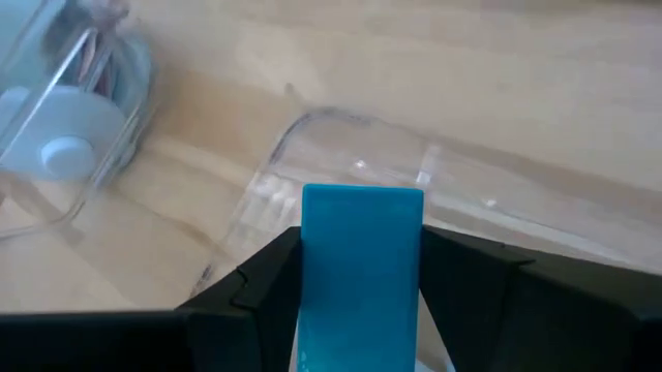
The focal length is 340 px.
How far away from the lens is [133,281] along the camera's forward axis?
19.9 cm

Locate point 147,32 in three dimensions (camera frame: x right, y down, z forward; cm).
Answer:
(-15.1, -12.8, 27.7)

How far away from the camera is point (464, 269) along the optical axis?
0.238 feet

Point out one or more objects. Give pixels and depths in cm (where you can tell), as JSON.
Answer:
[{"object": "clear tray", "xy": [434, 169]}, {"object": "blue block", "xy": [361, 257], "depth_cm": 9.4}]

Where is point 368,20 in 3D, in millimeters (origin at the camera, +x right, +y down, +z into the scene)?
(23, -96, 193)

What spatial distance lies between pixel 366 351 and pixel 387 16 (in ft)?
0.566

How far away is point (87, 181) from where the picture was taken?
9.67 inches

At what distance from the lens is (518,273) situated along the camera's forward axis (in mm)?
59

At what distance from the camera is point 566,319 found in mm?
46

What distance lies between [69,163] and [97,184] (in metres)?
0.045

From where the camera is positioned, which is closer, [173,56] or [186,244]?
[186,244]

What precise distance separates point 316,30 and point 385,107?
0.248ft

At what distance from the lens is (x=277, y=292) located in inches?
2.79

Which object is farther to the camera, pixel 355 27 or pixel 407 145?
pixel 355 27

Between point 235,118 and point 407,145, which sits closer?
point 407,145

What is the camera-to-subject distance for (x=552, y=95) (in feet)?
0.466

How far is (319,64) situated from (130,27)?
0.502ft

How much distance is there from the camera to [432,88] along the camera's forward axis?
0.164m
